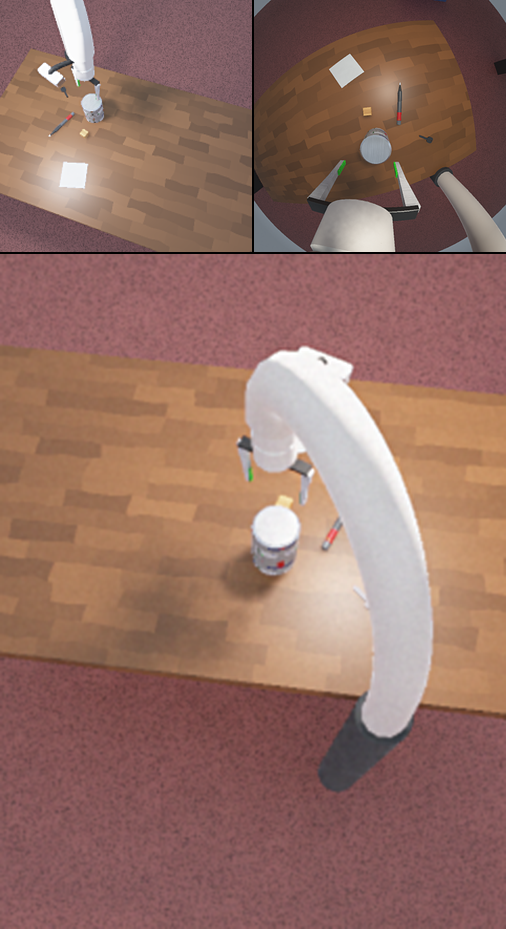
How far into the scene is the key at <427, 139>, counting from the camera in metres? No need to be exact. Tell me briefly.
Roughly 0.36 metres from the viewpoint.
Let me check the distance from the marker at <399, 105> to the key at <427, 139>. Use metres. No need to be exact. Tell me briefly.
It's about 0.15 metres.
The can at <376, 146> — depth in metres? No need to be exact. Tell me briefly.
Its depth is about 0.25 metres.
Now find how far the block at <367, 111> is from point <379, 156>. Use metres. No need to be exact. Tell me briefly.
Somewhere around 0.14 metres.
